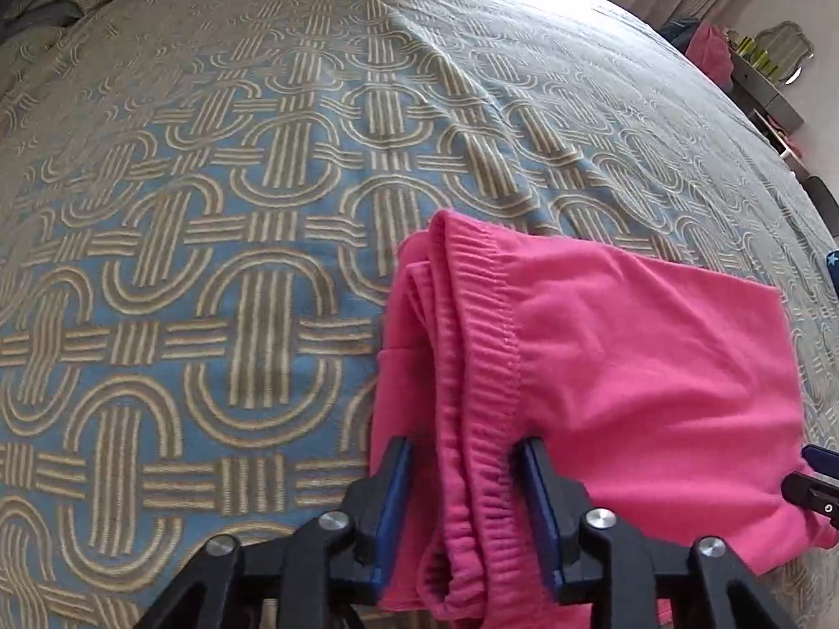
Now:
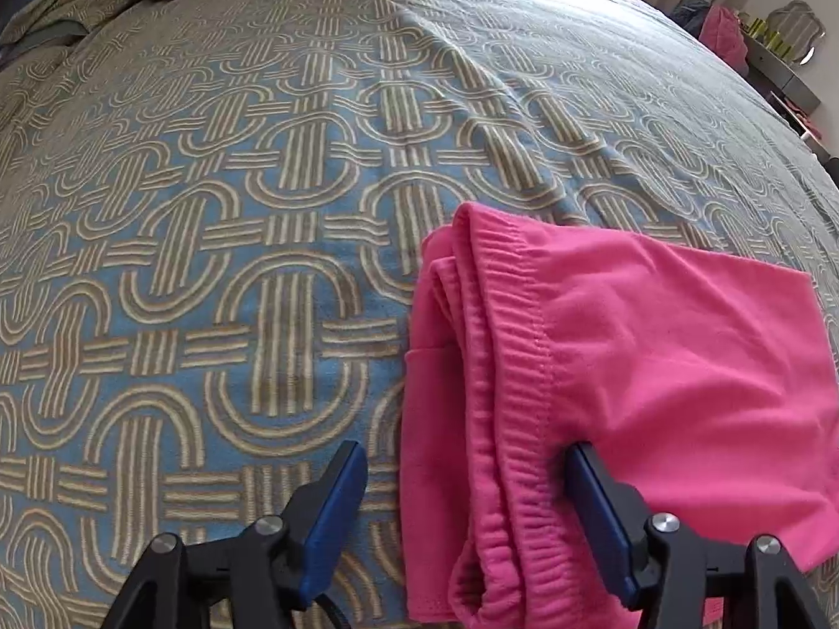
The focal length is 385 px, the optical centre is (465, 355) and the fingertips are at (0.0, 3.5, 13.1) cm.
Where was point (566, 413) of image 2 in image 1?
[531, 411]
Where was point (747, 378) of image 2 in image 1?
[711, 386]
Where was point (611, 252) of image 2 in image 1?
[580, 261]
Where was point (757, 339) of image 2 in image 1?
[722, 349]
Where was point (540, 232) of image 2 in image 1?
[512, 239]
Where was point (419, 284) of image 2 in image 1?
[394, 287]
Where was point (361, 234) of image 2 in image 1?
[340, 235]
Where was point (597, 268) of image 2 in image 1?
[566, 276]
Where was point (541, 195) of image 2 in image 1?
[516, 204]
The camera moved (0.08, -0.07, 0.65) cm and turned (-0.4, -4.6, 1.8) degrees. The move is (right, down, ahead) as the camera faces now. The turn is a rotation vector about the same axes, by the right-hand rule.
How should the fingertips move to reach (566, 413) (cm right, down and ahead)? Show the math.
In image 1: (531, 411)
Lens distortion: small
Corrected for the turn = (531, 411) rotated by (0.4, 4.6, -1.8) degrees = (565, 407)
Disparity in y = 407 - 413 = -6 px, too small to triangulate
Depth by eye ≈ 10.9 cm
Right of the camera ≈ 3.0 cm
Down from the camera ≈ 1.7 cm
From the fingertips = (right, down, depth) - fingertips = (3.0, 1.7, 10.9) - (0.0, 3.5, 13.1) = (3.0, -1.8, -2.2) cm
Would the fingertips close on that exact spot? no
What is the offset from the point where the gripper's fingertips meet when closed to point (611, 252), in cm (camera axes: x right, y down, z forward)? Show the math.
In image 1: (580, 261)
Lens distortion: small
Corrected for the turn = (580, 261) rotated by (0.4, 4.6, -1.8) degrees = (612, 251)
Disparity in x = 612 - 611 = 1 px, too small to triangulate
Depth by eye ≈ 14.6 cm
Right of the camera ≈ 6.0 cm
Down from the camera ≈ -4.2 cm
From the fingertips = (right, down, depth) - fingertips = (6.0, -4.2, 14.6) - (0.0, 3.5, 13.1) = (6.0, -7.7, 1.5) cm
Would the fingertips close on that exact spot? no
